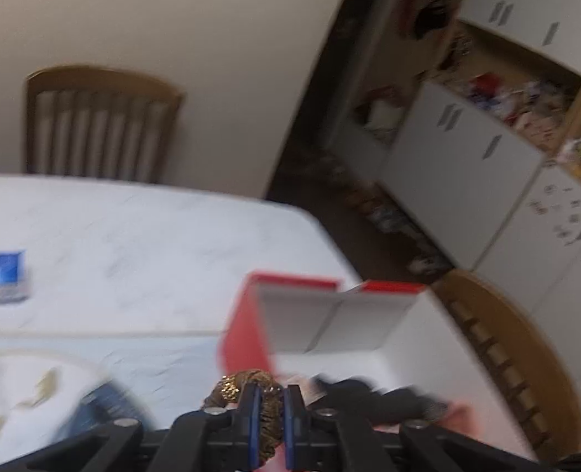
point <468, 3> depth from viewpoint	208.2 cm
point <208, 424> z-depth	9.3 cm
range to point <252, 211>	65.2 cm
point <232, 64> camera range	119.2 cm
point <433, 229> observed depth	237.3 cm
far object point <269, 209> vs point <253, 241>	Point <269, 209>
